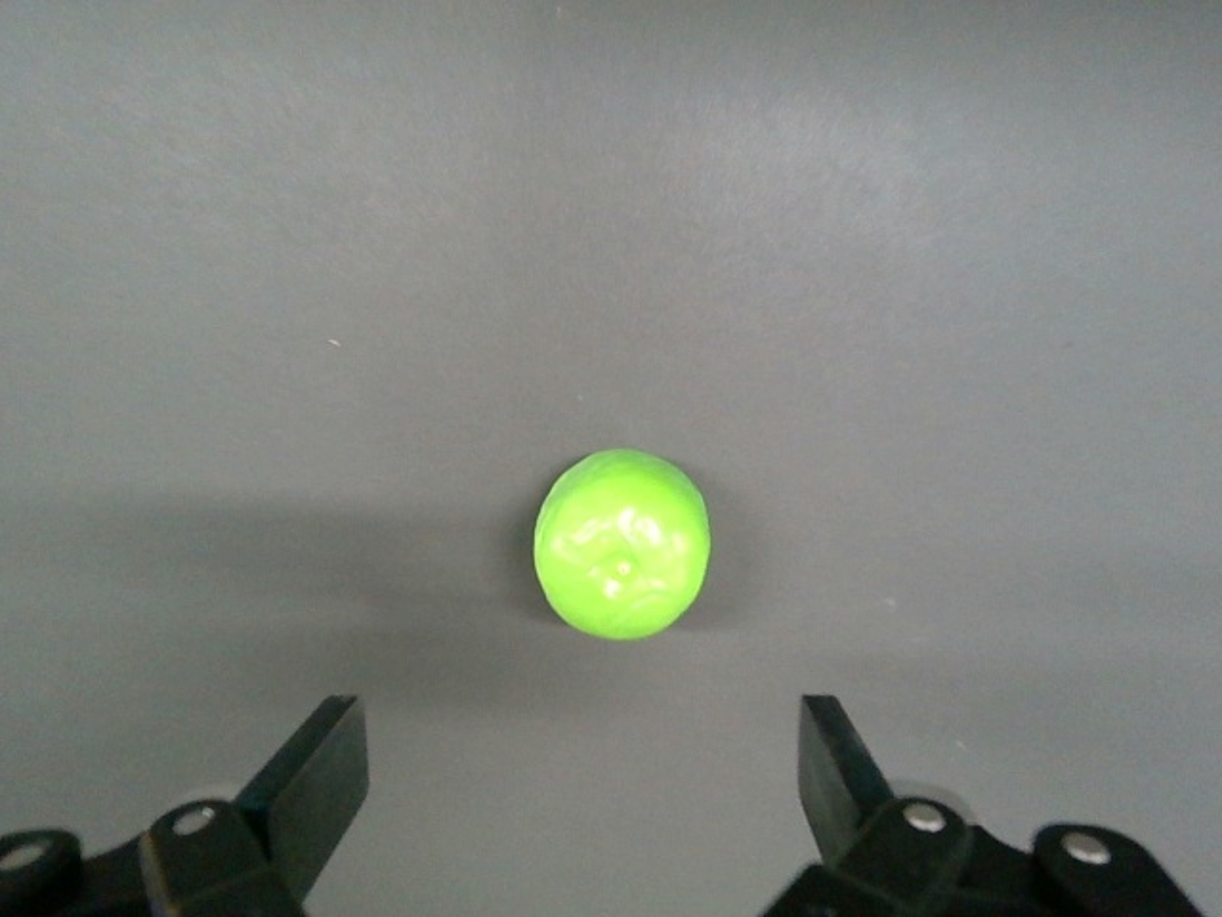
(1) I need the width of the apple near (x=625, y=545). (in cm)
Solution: about 7.3 cm
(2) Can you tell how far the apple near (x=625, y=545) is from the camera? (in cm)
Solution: about 29.2 cm
